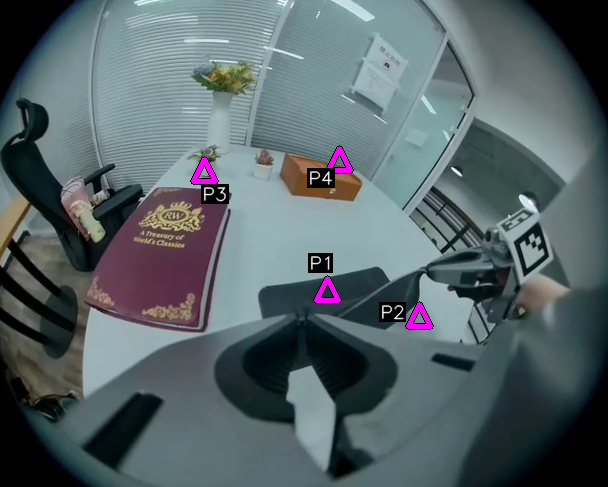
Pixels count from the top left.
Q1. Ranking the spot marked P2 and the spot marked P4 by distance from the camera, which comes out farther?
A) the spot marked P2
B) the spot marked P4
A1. B)

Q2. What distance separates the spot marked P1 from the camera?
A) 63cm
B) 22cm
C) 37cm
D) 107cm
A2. B)

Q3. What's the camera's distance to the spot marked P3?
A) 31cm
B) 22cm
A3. A)

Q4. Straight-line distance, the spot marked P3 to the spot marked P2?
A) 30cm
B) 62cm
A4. B)

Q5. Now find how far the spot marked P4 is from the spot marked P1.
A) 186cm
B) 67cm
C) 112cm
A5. C)

